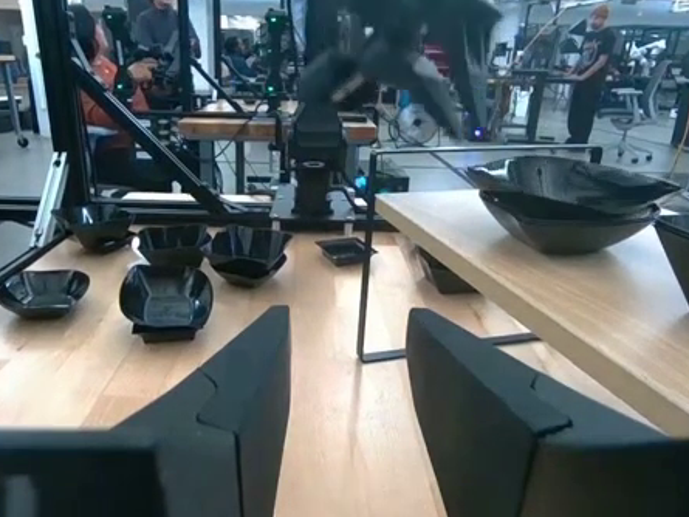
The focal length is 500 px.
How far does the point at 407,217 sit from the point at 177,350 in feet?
0.834

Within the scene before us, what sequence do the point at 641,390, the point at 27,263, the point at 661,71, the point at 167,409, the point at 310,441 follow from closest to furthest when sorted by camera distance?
1. the point at 167,409
2. the point at 641,390
3. the point at 310,441
4. the point at 27,263
5. the point at 661,71

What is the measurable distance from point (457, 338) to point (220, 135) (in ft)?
8.199

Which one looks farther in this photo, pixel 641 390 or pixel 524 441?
pixel 641 390

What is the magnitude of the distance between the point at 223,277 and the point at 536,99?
14.543 ft

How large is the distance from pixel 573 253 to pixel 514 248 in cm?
3.1

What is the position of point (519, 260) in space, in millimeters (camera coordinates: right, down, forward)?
(97, 1, 290)

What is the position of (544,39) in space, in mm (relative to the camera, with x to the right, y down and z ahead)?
(1632, -1802, 4261)

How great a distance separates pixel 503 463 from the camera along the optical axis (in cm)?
6.7

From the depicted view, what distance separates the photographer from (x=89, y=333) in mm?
483

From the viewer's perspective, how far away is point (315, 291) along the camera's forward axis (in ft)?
1.977

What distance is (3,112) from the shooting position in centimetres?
459.7

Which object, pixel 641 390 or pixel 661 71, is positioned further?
pixel 661 71

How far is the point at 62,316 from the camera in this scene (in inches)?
20.12

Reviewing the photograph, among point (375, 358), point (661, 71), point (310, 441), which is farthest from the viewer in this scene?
point (661, 71)

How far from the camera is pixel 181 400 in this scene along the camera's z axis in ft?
0.211

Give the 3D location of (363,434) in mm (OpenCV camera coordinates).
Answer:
(13, 131, 379)

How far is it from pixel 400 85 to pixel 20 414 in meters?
0.371

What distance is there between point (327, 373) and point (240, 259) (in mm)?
218

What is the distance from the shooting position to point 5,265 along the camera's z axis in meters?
0.653

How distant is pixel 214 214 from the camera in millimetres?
855

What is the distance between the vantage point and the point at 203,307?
0.500 metres

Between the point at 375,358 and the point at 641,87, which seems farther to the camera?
the point at 641,87
